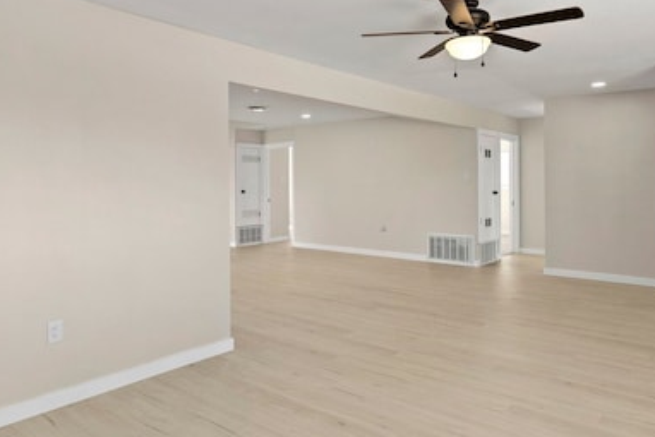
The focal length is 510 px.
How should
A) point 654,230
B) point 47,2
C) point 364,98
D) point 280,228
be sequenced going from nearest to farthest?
1. point 47,2
2. point 364,98
3. point 654,230
4. point 280,228

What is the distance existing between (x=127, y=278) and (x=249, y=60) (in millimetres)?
1894

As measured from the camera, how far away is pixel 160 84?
11.4 ft

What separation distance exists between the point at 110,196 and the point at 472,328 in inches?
126

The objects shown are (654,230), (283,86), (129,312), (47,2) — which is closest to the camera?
(47,2)

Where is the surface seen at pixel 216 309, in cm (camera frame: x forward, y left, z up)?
(399, 84, -68)

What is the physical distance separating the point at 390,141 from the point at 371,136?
1.24 feet

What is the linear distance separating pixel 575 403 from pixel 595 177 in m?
4.44

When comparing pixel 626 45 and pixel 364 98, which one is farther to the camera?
pixel 364 98

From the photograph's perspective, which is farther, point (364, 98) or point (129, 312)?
point (364, 98)

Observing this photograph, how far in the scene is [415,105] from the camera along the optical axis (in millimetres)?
6072

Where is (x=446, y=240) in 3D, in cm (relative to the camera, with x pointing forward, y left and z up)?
(799, -186, -32)

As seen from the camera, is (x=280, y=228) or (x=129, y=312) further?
(x=280, y=228)

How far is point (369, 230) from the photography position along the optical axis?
8.82 meters

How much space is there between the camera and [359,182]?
350 inches

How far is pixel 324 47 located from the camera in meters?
4.03

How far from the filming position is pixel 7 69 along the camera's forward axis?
278 cm

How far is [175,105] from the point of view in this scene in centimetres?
357

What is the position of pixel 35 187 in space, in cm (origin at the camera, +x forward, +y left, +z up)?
(295, 167, 19)

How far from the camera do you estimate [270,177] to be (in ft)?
33.6

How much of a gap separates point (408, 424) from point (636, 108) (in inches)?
215

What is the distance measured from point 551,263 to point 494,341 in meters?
3.32

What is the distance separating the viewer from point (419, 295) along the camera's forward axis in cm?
589
